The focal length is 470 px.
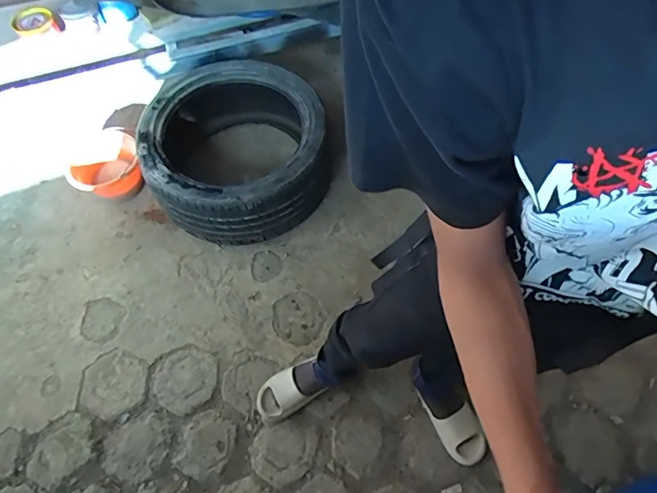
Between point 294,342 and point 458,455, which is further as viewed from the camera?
point 294,342

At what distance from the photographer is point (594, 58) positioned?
0.634 ft

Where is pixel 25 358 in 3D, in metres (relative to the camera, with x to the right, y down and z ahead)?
(-0.911, 0.336, 1.385)

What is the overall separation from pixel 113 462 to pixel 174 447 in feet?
0.537

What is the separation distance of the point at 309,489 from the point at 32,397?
835mm

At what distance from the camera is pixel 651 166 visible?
0.217m

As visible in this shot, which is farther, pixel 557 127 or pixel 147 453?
pixel 147 453

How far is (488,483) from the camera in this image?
1.228 meters

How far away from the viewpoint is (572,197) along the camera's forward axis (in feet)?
0.820

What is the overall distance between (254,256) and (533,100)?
4.472 feet

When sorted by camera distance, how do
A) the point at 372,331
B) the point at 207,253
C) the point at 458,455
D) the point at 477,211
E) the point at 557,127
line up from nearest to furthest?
the point at 557,127 < the point at 477,211 < the point at 372,331 < the point at 458,455 < the point at 207,253

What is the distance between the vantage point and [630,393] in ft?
4.359

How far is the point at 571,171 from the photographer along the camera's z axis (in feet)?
0.745

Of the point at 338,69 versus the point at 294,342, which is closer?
the point at 294,342

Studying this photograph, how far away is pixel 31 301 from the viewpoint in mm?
1462

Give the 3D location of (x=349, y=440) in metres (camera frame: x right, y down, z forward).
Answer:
(0.057, 0.528, 1.264)

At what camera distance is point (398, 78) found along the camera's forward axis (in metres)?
0.252

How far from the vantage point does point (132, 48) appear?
1.700 meters

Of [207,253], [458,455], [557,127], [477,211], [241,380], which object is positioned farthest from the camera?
[207,253]

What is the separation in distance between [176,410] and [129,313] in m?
0.351

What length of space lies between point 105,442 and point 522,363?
1228mm

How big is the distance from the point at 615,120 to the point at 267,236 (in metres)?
1.360

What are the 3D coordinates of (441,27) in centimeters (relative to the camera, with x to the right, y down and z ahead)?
(5.1, -10.0, 21.4)
